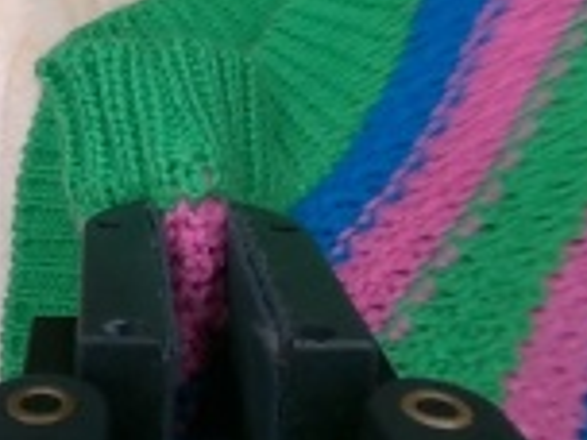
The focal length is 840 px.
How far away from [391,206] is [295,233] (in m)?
0.036

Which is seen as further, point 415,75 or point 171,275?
point 415,75

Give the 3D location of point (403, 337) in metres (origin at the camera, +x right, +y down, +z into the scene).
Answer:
(0.015, 0.016, 0.124)

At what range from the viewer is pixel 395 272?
0.421 feet

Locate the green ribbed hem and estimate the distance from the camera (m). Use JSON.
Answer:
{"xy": [214, 71], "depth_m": 0.130}

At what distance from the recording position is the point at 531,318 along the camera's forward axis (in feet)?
0.415

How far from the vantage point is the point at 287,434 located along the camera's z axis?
77mm

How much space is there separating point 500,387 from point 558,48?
0.057 m

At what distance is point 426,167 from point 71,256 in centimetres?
5.6

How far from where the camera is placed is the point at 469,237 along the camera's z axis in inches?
5.17

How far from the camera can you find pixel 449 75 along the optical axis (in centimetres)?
14.3

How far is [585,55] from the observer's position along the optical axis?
144 mm

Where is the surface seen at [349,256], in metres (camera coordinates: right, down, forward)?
(0.008, 0.005, 0.129)

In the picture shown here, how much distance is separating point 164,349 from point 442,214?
0.223 ft

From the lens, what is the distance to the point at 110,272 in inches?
3.38

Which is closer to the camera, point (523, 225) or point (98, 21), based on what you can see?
point (523, 225)

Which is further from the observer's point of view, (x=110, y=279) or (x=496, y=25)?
(x=496, y=25)

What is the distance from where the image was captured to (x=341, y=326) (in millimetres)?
79
